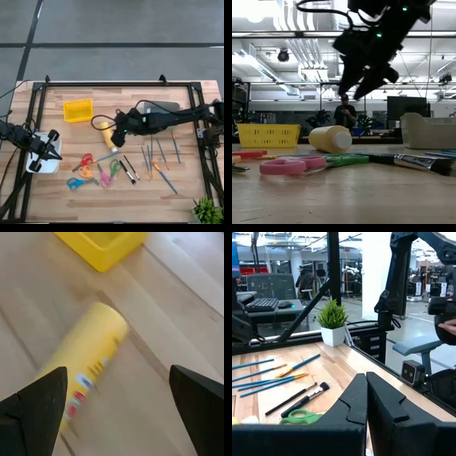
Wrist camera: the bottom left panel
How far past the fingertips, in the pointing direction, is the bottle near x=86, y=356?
72 mm

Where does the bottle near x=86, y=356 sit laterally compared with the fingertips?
left by 26 mm

